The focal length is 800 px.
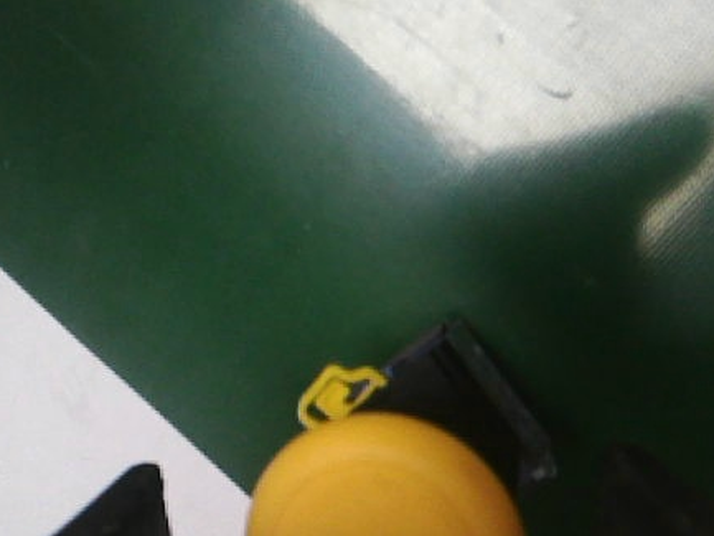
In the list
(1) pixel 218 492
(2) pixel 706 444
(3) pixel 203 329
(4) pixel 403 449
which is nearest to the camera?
(4) pixel 403 449

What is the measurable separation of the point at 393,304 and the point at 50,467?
16.8cm

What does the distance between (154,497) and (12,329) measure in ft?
0.628

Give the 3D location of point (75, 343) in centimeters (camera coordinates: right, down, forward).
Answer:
(-9.3, 2.5, 27.0)

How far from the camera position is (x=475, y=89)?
0.519ft

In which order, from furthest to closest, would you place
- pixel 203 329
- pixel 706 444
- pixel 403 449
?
pixel 203 329, pixel 706 444, pixel 403 449

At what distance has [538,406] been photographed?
0.527ft

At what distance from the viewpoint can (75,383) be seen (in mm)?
271

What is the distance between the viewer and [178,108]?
0.172 metres

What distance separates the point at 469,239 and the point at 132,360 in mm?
79

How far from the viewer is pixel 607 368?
157mm

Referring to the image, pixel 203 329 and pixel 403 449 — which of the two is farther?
pixel 203 329

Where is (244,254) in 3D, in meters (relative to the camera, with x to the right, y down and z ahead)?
(-0.024, -0.003, 0.172)

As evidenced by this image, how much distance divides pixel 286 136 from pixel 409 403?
61mm

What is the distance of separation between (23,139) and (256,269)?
0.193 feet

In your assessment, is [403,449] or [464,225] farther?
[464,225]

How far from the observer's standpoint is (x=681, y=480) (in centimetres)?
9.9

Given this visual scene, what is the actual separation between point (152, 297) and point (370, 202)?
0.173 feet

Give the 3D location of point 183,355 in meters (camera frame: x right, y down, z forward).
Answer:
(-0.038, 0.019, 0.178)

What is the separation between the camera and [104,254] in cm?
17.9

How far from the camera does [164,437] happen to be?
0.265 m

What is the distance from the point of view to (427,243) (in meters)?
0.163

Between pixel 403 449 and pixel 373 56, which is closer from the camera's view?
pixel 403 449
